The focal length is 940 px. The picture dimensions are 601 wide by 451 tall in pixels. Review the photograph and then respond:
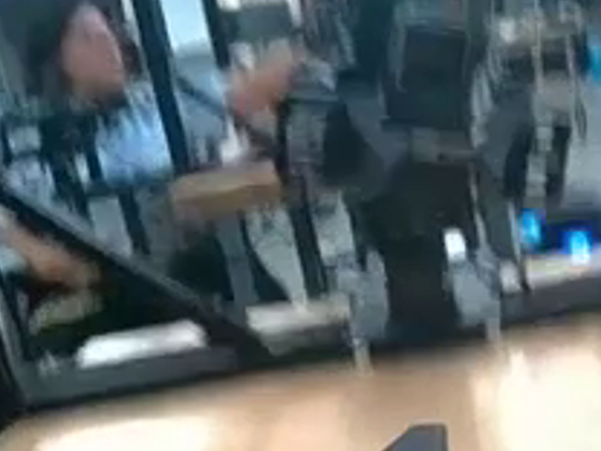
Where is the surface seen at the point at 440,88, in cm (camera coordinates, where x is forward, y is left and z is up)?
(59.9, -8.9, 8.6)

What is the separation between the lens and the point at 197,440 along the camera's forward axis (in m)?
0.69

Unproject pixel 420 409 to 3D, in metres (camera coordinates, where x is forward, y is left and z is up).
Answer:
(0.641, -0.083, -0.127)

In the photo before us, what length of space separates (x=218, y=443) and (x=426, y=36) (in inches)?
12.33

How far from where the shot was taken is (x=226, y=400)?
762 millimetres

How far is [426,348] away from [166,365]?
0.23 metres

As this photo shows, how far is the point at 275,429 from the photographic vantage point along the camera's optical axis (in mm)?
678

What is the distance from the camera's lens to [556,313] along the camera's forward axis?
76.1 cm

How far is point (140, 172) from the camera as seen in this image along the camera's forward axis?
253.6 centimetres

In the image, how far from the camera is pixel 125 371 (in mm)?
838

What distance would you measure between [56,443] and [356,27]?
39.4cm

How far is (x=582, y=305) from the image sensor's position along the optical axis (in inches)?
30.33

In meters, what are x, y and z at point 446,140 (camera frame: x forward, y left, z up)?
(0.603, -0.094, 0.054)

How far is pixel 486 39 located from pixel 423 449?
539mm

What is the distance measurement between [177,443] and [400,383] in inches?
6.60

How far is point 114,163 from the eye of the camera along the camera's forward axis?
100.32 inches

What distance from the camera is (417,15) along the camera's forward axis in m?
0.60
